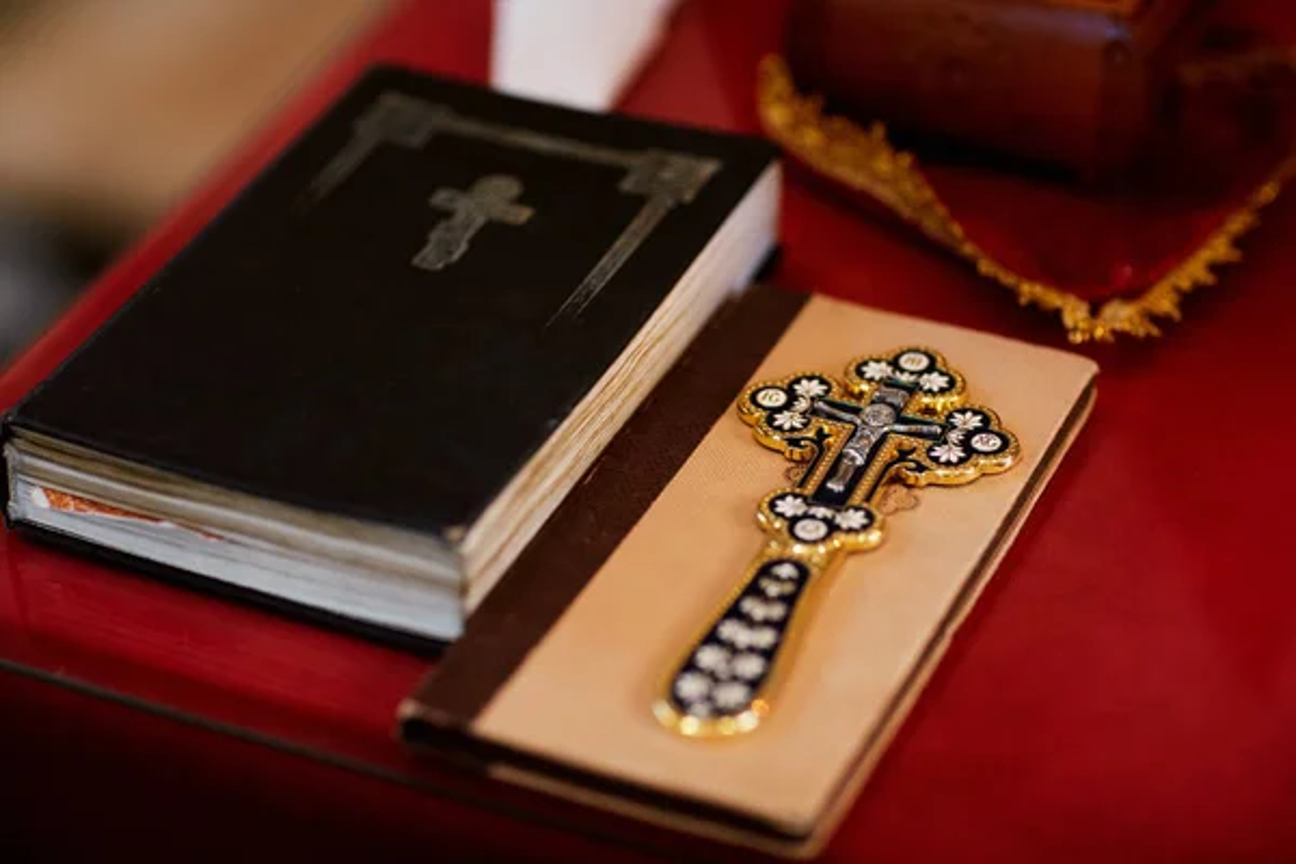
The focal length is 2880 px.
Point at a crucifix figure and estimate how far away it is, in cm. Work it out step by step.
Position in the image: (826, 513)
Edge pixels: (675, 729), (938, 353)
Span in the image = sqrt((938 - 675)^2 + (729 - 353)^2) = 459 px
True span ≈ 18.0 cm
Depth = focal length * true span / span in the image = 2880 * 18.0 / 459 = 112.9 cm
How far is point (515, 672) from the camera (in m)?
1.043
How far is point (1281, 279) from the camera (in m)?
1.304
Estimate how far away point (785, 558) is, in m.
1.085
